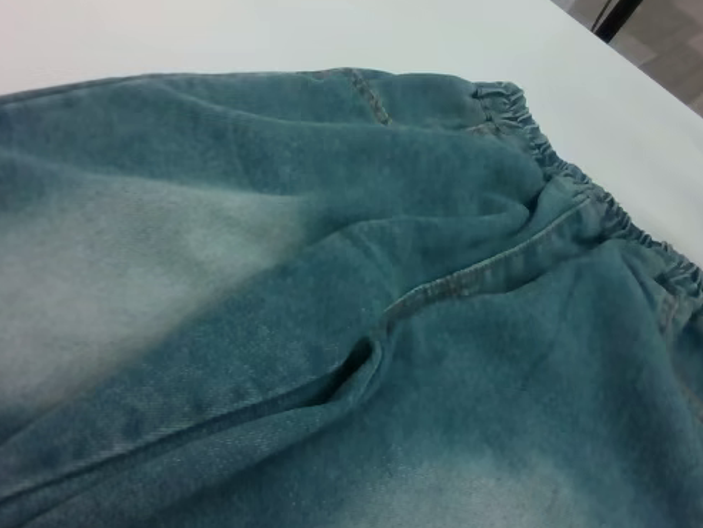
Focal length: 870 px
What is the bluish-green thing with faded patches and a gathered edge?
It is a pair of denim pants.
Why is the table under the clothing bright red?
The table isn't red; its surface is white.
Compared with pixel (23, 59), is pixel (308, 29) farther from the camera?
Yep
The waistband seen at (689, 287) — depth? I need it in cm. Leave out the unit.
49.8
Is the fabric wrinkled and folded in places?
Yes, the fabric has several folds and wrinkles.
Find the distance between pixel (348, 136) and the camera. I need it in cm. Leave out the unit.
42.9
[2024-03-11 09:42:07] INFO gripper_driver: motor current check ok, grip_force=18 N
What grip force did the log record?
18 N
